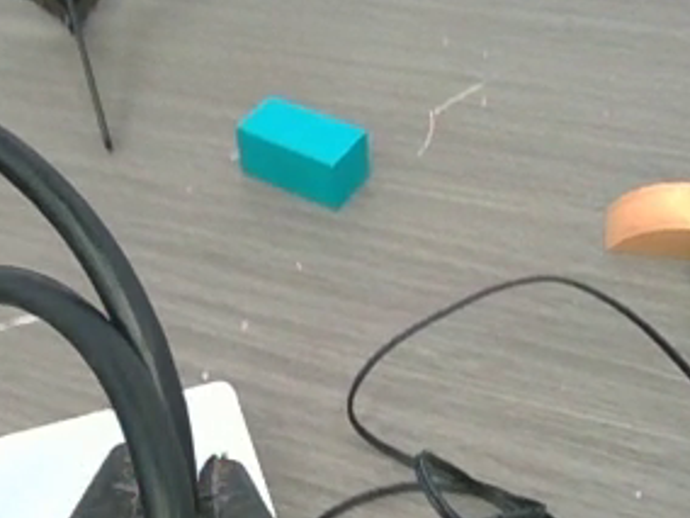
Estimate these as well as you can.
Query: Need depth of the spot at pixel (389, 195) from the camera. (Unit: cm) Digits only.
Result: 44.5
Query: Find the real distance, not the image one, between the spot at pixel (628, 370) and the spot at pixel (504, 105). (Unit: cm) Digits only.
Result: 15.2
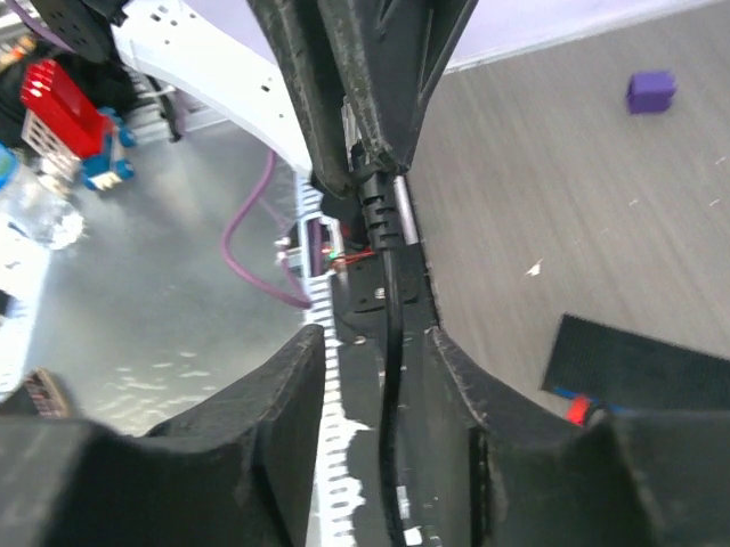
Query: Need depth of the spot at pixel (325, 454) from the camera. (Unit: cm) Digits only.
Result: 43.0
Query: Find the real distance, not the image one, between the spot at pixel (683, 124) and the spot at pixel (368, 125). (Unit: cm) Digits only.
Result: 53.6
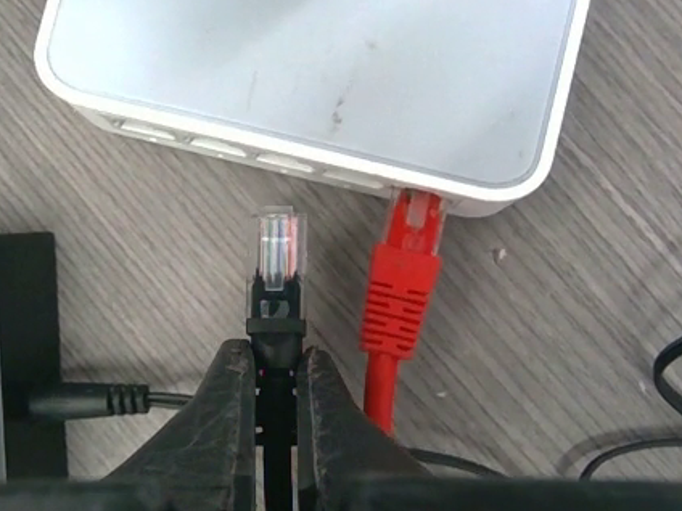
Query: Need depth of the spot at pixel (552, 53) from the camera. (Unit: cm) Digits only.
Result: 13.4
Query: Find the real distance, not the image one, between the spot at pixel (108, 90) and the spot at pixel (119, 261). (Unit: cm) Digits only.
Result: 4.5
